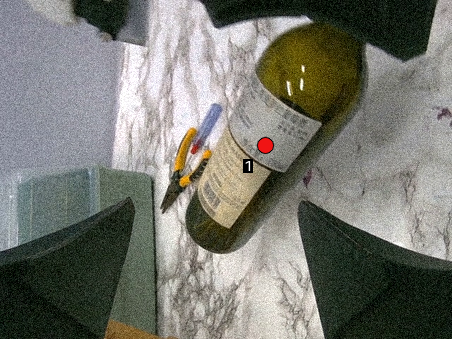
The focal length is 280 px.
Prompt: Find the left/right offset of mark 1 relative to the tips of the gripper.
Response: right 31 mm

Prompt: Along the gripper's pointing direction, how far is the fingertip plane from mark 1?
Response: approximately 52 mm

